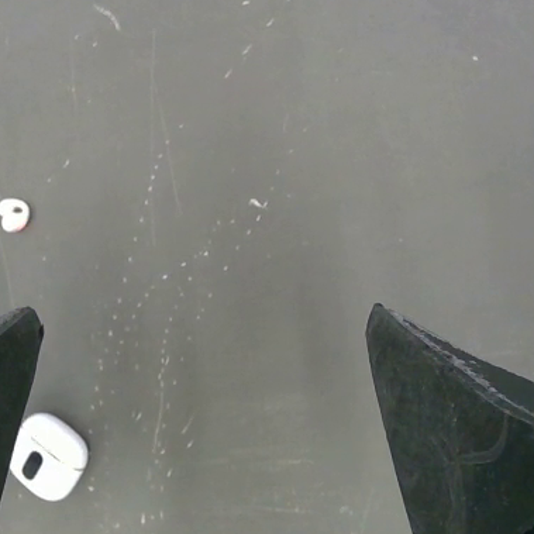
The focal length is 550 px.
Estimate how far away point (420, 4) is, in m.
0.381
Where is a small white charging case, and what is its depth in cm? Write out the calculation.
Location: (50, 460)
Edge pixels: (27, 487), (67, 426)
Size in pixels = √((67 − 27)² + (487 − 426)²) = 73 px
Actual size ≈ 4.6 cm
Distance = focal length × actual size ÷ size in pixels = 550 × 4.6 ÷ 73 = 34.7 cm
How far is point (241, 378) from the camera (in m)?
0.354
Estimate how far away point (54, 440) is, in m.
0.358
